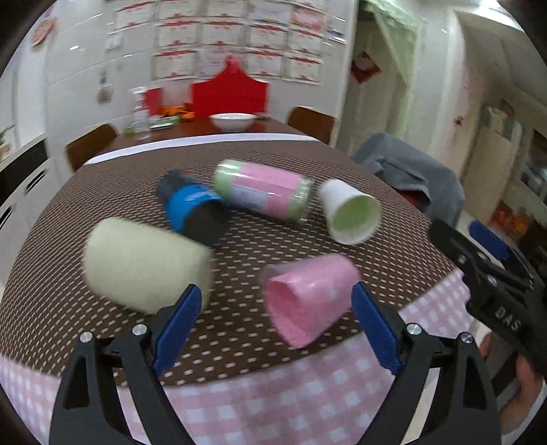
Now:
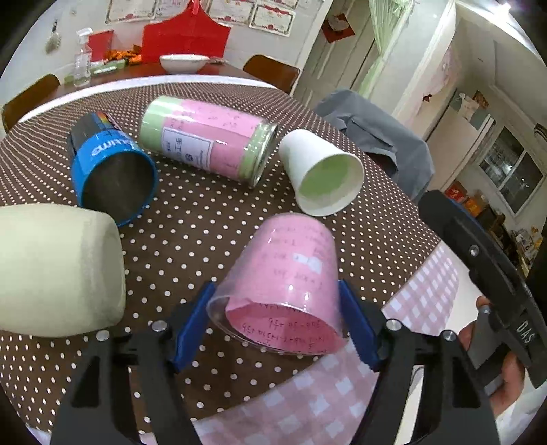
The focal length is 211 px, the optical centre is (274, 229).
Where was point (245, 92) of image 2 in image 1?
[290, 148]
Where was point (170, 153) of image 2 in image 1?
[238, 201]
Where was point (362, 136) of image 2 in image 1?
[397, 175]
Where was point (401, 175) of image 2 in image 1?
[434, 206]
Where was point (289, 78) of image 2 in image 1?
[329, 128]
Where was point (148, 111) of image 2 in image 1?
[218, 170]
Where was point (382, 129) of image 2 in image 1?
[413, 166]
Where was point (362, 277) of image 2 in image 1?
[383, 287]
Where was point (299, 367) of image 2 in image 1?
[326, 342]
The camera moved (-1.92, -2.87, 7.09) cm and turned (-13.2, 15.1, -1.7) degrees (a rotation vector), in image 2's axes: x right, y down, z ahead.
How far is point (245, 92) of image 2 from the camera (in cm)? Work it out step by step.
Match in image 1: (290, 148)
Lens distortion: too large to triangulate
Estimated depth: about 43.6 cm
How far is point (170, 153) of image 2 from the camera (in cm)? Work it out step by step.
Match in image 1: (238, 201)
Lens distortion: too large to triangulate
Estimated depth: about 17.7 cm
